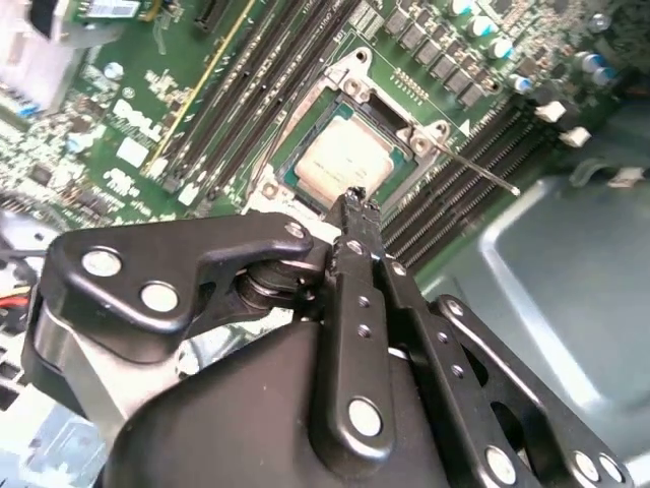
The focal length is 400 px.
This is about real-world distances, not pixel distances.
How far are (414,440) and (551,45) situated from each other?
0.200 meters

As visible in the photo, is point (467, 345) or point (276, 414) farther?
point (467, 345)

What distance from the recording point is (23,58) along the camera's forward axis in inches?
7.50

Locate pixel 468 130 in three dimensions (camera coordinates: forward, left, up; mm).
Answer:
(212, -77, 59)

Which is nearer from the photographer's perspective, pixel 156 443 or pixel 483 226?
pixel 156 443

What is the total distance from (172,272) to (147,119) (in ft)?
0.545

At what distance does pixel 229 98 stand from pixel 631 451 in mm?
213

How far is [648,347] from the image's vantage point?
13.7cm

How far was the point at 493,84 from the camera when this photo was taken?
20.0 cm

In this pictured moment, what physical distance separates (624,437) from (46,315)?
0.524 ft

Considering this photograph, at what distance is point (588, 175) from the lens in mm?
198

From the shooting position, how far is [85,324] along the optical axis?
65mm

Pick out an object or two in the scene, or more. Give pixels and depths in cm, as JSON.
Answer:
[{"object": "thin locking lever", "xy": [484, 173], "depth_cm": 16.7}]

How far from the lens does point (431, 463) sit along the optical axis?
6.9 cm

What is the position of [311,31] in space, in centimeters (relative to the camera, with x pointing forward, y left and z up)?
(18.9, 0.6, 10.0)

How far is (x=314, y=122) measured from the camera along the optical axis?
0.687ft

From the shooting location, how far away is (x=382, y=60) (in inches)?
7.71

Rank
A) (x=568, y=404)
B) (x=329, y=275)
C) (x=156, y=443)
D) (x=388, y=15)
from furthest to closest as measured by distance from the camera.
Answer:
1. (x=388, y=15)
2. (x=568, y=404)
3. (x=329, y=275)
4. (x=156, y=443)
